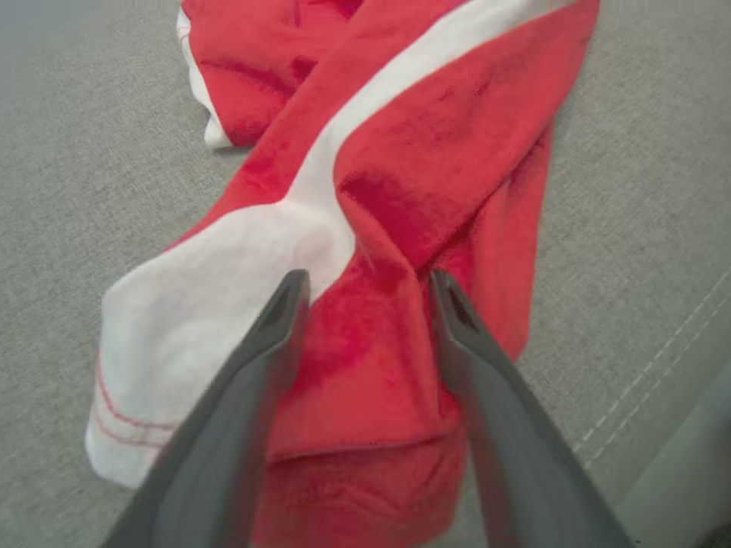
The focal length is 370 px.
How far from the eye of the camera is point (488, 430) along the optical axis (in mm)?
70

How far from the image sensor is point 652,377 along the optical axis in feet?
0.37

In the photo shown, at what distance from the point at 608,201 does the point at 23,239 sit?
8.89 inches

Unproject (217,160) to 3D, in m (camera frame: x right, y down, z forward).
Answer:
(-0.061, -0.047, 0.152)

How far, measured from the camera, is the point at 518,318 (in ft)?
0.38

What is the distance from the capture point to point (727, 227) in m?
0.14

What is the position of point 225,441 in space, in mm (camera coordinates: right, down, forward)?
(-23, 28, 62)

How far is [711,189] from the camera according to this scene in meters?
0.14

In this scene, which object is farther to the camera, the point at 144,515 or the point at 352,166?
the point at 352,166

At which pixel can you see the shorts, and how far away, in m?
(448,136), 0.118 m

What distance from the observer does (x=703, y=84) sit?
0.16m

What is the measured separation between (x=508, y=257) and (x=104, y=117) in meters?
0.20

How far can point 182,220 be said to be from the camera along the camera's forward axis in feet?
0.45

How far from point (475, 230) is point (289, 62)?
0.09 meters

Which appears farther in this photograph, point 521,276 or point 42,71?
point 42,71

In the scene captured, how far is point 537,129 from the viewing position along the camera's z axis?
0.13 meters

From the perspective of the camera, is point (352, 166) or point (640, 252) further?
point (640, 252)

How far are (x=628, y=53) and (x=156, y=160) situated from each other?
8.70 inches
